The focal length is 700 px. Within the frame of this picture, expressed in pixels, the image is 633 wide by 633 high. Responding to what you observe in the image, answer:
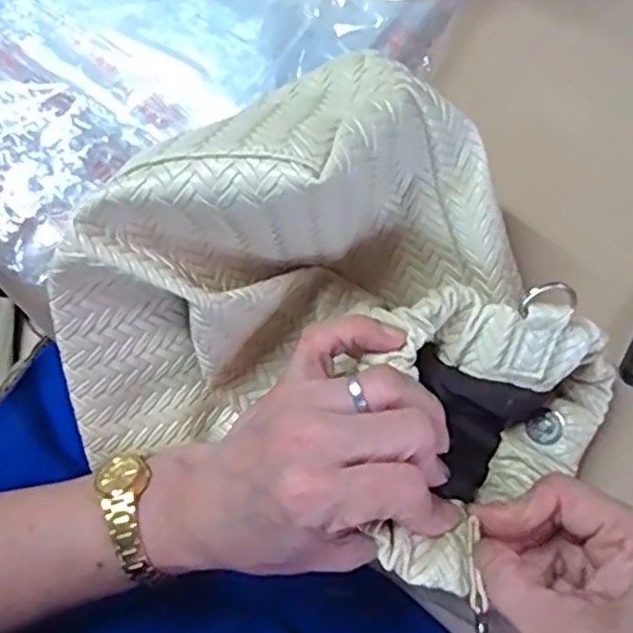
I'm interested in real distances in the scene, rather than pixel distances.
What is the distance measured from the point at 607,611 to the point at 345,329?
0.476 feet

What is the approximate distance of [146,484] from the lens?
12.77 inches

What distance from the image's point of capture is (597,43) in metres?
0.43

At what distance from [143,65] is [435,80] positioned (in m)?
0.17

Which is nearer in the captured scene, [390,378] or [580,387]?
[390,378]

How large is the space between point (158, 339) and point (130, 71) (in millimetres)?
179

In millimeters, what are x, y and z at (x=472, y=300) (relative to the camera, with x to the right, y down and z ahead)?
(69, -8, 313)

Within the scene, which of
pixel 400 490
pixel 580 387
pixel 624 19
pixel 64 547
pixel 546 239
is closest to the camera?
pixel 400 490

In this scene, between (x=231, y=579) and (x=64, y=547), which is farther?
(x=231, y=579)

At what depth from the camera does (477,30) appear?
0.42 m

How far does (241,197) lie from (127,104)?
18.1 centimetres

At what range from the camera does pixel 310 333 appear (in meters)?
0.31

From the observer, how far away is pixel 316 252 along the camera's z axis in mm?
329

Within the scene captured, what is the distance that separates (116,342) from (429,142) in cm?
16.9

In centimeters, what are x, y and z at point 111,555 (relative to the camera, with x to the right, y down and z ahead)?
(-9.1, 10.5, 31.4)

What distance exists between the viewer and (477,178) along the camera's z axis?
318mm

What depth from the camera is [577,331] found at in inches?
12.30

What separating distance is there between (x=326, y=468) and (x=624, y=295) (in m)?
0.21

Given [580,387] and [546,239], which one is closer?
[580,387]

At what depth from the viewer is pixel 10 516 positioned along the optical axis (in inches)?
12.75

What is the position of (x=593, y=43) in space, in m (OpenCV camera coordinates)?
(0.170, -0.168, 0.426)

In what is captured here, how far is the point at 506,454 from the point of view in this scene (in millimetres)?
349

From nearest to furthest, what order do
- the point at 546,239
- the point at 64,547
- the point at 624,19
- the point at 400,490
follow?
the point at 400,490, the point at 64,547, the point at 546,239, the point at 624,19
